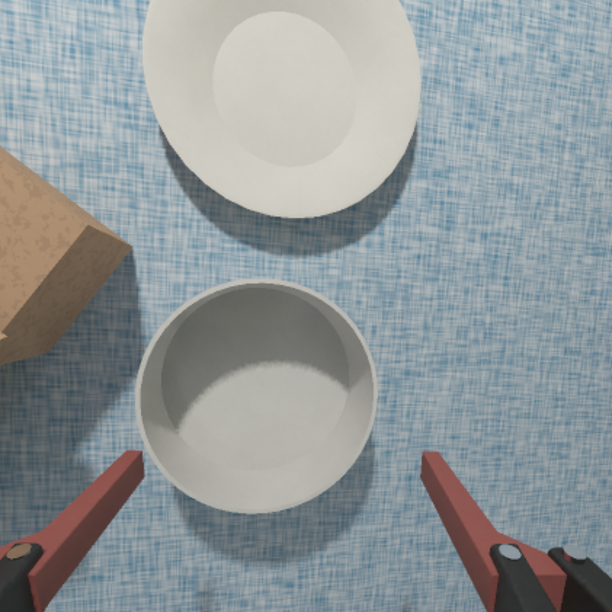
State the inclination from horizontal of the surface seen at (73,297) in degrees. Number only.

90

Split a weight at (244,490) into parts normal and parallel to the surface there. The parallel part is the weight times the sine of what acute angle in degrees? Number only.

89

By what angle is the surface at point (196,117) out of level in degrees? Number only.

30

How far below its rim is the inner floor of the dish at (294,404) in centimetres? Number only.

4.4

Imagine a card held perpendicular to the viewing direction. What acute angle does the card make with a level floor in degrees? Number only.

9

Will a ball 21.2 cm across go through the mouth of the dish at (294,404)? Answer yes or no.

no

